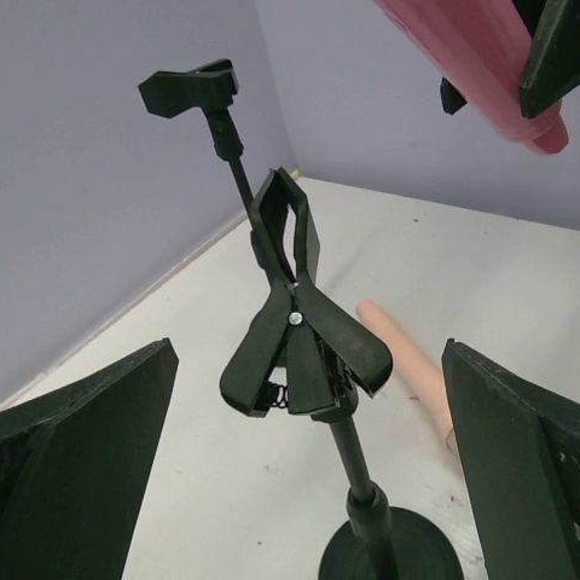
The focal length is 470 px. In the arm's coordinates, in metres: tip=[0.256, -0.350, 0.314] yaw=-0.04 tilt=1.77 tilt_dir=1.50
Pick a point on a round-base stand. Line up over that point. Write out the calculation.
Round-base stand: at (425, 556)
Going straight down, the gripper lands at: (307, 355)
Gap right in the image ≈ 0.030 m
Gap up in the image ≈ 0.050 m (measured parallel to the ground, though from here the point appears below the landing spot)
Image right, in the arm's axes = (cos(yaw), sin(yaw)) = (cos(-0.04), sin(-0.04)) = (0.999, -0.040)
Image up, in the arm's axes = (-sin(yaw), cos(yaw)) = (0.040, 0.999)
Move = gap right · image right + gap up · image up = 0.030 · (0.999, -0.040) + 0.050 · (0.040, 0.999) = (0.032, 0.049) m
Target = tip + move = (0.256, -0.350) + (0.032, 0.049) = (0.288, -0.301) m
Length of the move = √(0.032² + 0.049²) = 0.059 m
Already lined up (within 0.02 m)? 0.059 ≥ 0.02, so no
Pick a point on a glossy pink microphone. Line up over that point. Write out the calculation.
Glossy pink microphone: at (476, 41)
Going straight down, the gripper lands at: (307, 355)
Gap right in the image ≈ 0.070 m
Gap up in the image ≈ 0.075 m
Image right, in the arm's axes = (cos(yaw), sin(yaw)) = (cos(-0.04), sin(-0.04)) = (0.999, -0.040)
Image up, in the arm's axes = (-sin(yaw), cos(yaw)) = (0.040, 0.999)
Move = gap right · image right + gap up · image up = 0.070 · (0.999, -0.040) + 0.075 · (0.040, 0.999) = (0.073, 0.072) m
Target = tip + move = (0.256, -0.350) + (0.073, 0.072) = (0.329, -0.278) m
Length of the move = √(0.073² + 0.072²) = 0.103 m
Already lined up (within 0.02 m)? 0.103 ≥ 0.02, so no
